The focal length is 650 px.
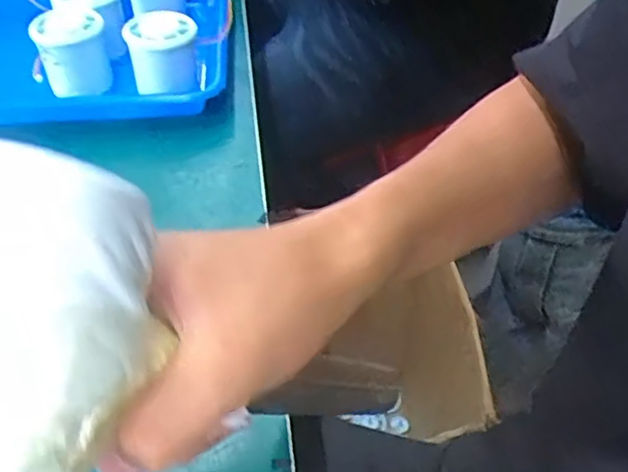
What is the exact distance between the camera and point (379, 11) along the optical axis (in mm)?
958

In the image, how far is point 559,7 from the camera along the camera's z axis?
3.322 feet

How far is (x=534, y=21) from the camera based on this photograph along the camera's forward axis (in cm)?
100.5

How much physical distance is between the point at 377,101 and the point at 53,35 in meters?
0.530

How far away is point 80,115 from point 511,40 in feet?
2.391

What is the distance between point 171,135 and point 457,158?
258 mm

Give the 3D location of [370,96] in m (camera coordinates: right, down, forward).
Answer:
(0.080, -0.199, 0.938)

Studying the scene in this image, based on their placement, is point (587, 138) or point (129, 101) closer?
point (587, 138)

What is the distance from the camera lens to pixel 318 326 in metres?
0.229

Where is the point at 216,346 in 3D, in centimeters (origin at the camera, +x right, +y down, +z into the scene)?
(-3.0, 3.4, 19.9)

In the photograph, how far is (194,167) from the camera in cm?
47.7

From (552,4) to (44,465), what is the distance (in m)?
1.025

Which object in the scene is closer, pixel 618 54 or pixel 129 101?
pixel 618 54

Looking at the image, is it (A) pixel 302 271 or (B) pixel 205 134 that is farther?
(B) pixel 205 134

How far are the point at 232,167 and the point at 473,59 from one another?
63.5 cm

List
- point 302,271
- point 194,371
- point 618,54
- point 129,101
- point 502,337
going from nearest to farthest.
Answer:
1. point 194,371
2. point 302,271
3. point 618,54
4. point 129,101
5. point 502,337

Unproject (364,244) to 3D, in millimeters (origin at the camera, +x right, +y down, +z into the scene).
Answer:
(19, 3, 249)

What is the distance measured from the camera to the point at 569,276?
0.844 metres

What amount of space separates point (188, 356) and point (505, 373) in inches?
35.51

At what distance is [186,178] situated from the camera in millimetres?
466

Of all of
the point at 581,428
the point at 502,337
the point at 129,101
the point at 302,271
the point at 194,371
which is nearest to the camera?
the point at 194,371

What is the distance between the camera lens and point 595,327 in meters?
0.303

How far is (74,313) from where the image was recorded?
0.157 meters
